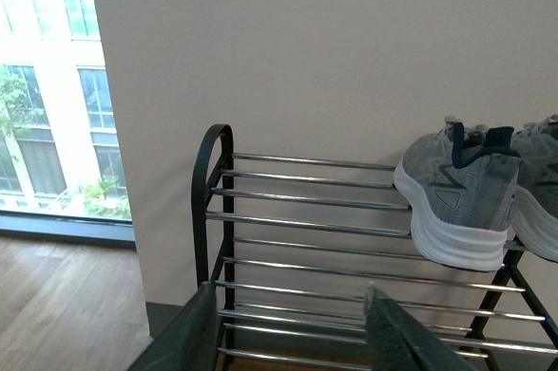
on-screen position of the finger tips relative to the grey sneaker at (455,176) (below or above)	Below.
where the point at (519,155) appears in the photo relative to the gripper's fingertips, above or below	Above.
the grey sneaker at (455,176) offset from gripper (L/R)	Right by 18 cm.
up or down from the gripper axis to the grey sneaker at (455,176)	Down.
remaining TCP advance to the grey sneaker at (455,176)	24 cm.
